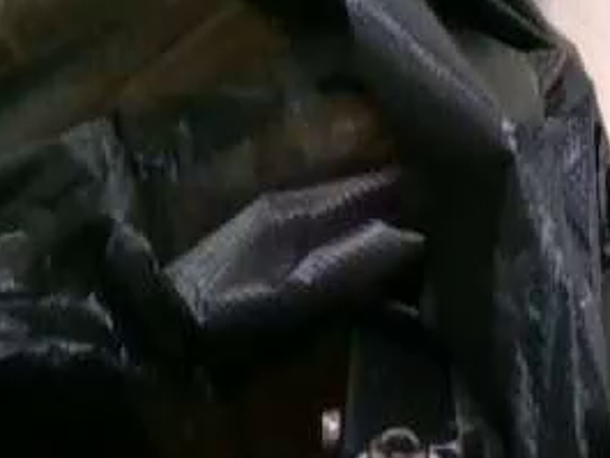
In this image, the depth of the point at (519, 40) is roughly 107 millimeters.
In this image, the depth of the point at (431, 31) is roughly 101 millimeters.
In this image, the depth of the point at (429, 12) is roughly 104 millimeters.
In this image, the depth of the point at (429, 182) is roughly 104 millimeters.
